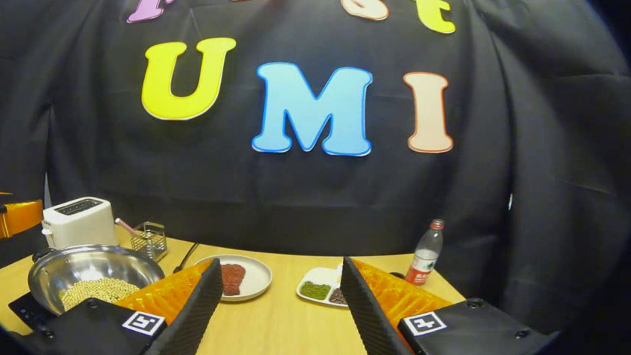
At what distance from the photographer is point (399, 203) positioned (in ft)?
2.49

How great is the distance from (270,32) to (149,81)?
45.0cm

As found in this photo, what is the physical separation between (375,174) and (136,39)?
1025mm

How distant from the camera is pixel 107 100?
1.919 ft

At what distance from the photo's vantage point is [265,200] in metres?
0.71

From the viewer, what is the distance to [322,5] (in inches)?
25.79

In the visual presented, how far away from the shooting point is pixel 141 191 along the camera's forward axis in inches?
26.14

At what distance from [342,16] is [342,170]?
0.61 m

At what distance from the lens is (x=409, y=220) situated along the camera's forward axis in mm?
770

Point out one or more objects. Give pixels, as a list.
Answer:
- induction cooktop (26,310)

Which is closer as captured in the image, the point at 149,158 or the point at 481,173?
the point at 149,158

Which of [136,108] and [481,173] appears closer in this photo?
[136,108]

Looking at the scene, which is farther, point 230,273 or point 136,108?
point 136,108

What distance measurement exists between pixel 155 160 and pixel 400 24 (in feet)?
3.36

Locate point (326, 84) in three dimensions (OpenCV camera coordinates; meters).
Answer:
(0.039, -0.322, 0.691)

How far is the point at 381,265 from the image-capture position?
0.68 meters

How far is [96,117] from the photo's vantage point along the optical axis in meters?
0.58

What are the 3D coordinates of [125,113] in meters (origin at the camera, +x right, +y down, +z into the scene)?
(-0.641, -0.241, 0.610)
